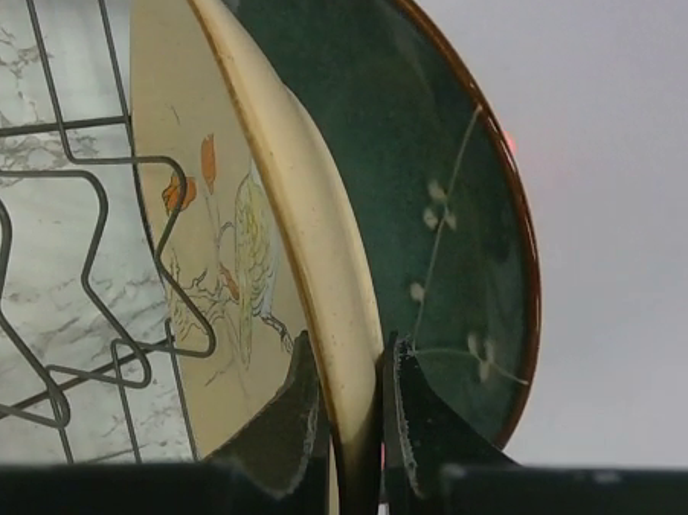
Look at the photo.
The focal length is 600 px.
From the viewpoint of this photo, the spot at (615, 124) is 13.5 inches away.
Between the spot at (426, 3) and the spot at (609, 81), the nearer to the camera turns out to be the spot at (609, 81).
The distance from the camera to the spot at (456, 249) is 6.6 inches.
